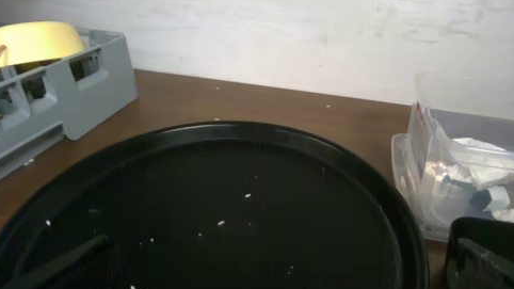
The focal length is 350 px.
Determine if the end effector, advanced 10 cm along its pointing direction, would still be short of the round black tray at x=259, y=226. True or false?
true

Is the gripper currently to the right of the round black tray at x=259, y=226, so that it must move left? True or false?
true

